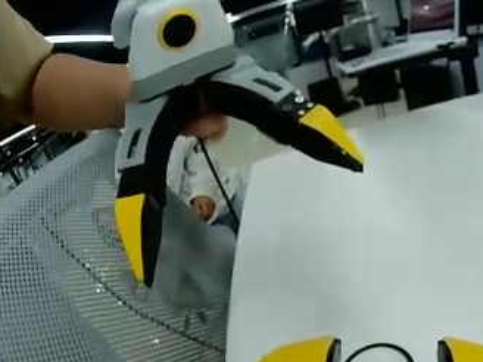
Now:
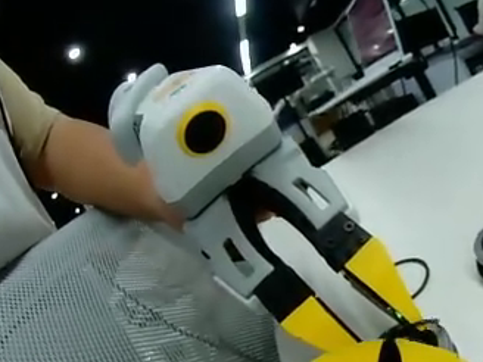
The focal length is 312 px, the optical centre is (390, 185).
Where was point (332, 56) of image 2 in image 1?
[380, 3]
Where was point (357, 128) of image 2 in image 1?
[383, 86]
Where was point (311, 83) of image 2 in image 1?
[351, 24]
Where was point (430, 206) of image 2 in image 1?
[439, 265]
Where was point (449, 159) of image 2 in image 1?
[477, 198]
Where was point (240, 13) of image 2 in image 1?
out of view
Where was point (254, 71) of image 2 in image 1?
out of view
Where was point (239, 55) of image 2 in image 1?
out of view
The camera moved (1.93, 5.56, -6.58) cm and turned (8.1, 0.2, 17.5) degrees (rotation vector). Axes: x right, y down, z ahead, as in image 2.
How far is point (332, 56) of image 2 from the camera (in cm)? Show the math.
Same point in image 1: (380, 3)
Lens distortion: too large to triangulate
Estimated depth ~ 473.2 cm
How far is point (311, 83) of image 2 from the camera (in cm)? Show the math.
Same point in image 1: (351, 24)
Lens distortion: too large to triangulate
Estimated depth ~ 348.8 cm
